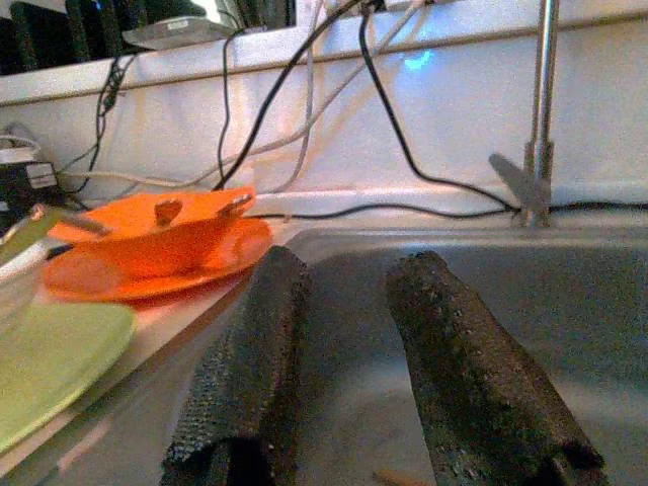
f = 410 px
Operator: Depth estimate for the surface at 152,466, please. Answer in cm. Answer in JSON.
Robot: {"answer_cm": 16.6}
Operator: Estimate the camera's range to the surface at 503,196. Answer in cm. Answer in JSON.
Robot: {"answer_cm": 45.6}
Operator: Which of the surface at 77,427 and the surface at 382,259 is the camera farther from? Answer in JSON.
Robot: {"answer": "surface at 382,259"}
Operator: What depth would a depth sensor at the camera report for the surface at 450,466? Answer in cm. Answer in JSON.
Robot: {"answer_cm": 7.0}
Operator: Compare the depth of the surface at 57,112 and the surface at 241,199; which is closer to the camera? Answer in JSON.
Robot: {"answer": "surface at 241,199"}
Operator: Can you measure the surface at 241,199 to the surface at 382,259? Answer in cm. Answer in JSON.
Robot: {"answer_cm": 15.8}
